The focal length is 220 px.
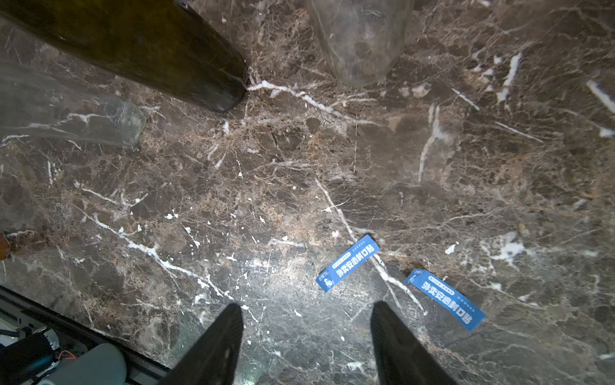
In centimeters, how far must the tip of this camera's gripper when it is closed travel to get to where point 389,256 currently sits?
15.8

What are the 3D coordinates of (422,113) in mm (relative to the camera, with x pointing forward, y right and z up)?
(210, 114, 71)

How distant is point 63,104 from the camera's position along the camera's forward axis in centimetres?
34.9

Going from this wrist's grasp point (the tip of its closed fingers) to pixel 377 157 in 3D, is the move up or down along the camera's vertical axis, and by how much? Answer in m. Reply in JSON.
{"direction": "up", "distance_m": 0.084}

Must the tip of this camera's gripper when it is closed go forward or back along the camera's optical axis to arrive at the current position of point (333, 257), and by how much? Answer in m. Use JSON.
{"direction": "forward", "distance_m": 0.149}

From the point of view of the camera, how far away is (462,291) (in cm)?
21.0

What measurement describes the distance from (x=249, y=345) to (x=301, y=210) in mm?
184

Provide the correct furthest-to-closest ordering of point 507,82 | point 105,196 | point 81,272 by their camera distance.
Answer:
point 81,272
point 105,196
point 507,82

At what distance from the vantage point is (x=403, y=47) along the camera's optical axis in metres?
0.207

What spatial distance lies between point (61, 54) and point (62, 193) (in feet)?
0.703

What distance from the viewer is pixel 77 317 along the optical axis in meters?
0.381

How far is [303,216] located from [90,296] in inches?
16.14

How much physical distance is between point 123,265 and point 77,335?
17.1 cm

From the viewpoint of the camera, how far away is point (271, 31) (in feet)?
0.816

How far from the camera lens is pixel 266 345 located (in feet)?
0.904

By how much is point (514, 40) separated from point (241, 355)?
0.434 metres

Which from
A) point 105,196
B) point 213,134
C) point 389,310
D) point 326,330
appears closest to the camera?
point 389,310

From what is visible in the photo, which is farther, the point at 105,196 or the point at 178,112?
the point at 105,196

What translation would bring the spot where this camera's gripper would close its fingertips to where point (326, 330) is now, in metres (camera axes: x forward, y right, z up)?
(0.156, 0.023, -0.101)

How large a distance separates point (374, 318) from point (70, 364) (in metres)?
0.465

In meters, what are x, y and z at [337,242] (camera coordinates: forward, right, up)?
(0.241, 0.035, -0.053)

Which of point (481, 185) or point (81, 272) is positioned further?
point (81, 272)

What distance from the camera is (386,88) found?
219mm

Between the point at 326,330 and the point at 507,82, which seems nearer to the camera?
the point at 507,82

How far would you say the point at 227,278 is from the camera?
28.6 centimetres

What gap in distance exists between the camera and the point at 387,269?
228 millimetres

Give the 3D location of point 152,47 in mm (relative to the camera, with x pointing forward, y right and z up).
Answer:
(155, -111, 96)
